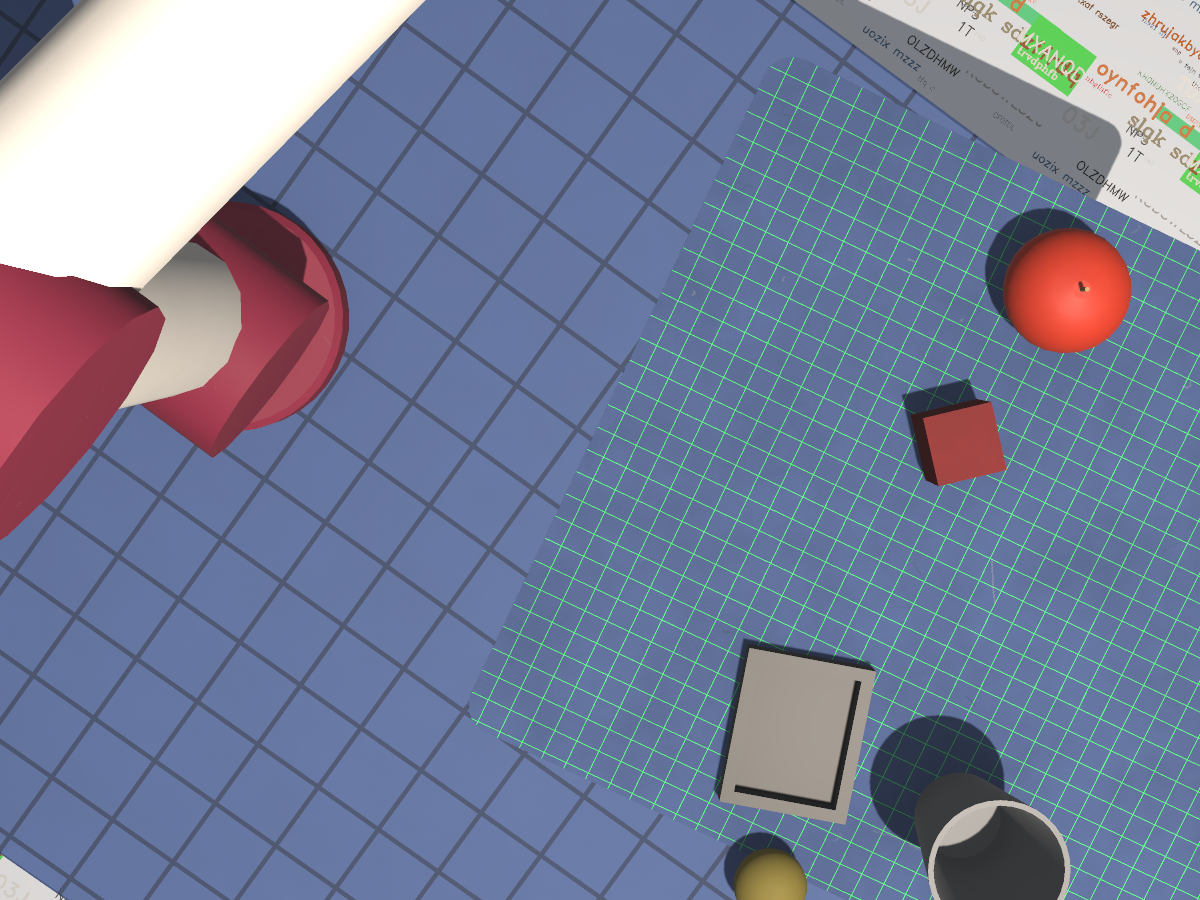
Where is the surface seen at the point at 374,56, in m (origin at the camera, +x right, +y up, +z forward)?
(-0.130, 0.227, 1.050)

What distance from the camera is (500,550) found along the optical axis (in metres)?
1.070

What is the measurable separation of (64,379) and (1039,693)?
2.307 ft

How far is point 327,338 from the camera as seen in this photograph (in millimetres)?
1026

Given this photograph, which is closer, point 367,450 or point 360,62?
point 360,62

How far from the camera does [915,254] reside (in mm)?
1059

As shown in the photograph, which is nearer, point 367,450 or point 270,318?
point 270,318

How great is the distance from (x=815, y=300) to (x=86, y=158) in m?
0.585

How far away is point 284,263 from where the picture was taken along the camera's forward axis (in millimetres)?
1023

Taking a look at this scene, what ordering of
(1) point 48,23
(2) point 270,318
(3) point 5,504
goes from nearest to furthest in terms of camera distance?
(3) point 5,504 → (2) point 270,318 → (1) point 48,23

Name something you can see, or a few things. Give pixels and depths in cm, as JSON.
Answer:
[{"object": "tray", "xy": [796, 734], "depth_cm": 107.5}, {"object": "block", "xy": [958, 442], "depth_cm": 102.6}]

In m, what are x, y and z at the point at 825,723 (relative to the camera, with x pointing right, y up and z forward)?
(0.133, -0.162, 1.074)

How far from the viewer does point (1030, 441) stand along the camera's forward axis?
106.6 cm

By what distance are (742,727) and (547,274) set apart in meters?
0.288

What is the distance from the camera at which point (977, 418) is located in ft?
3.365

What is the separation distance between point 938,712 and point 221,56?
0.671 m

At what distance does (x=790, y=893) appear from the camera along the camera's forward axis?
41.06 inches

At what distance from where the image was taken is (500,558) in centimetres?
107.0
